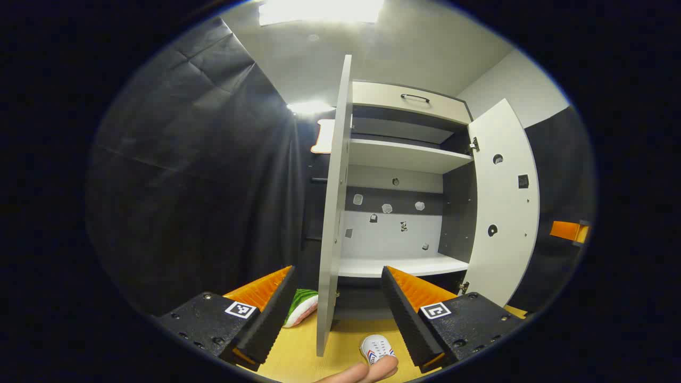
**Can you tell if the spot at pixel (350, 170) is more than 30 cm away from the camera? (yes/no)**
yes

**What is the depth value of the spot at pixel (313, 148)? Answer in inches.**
The camera is 41.6 in from the spot at pixel (313, 148).

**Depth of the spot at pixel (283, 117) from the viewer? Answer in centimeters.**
The depth is 98.2 cm.

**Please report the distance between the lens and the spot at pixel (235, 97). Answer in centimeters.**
It's roughly 48.4 cm from the lens.

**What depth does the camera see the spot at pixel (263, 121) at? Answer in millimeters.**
750 mm or so.

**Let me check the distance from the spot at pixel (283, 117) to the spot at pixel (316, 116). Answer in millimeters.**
~246 mm

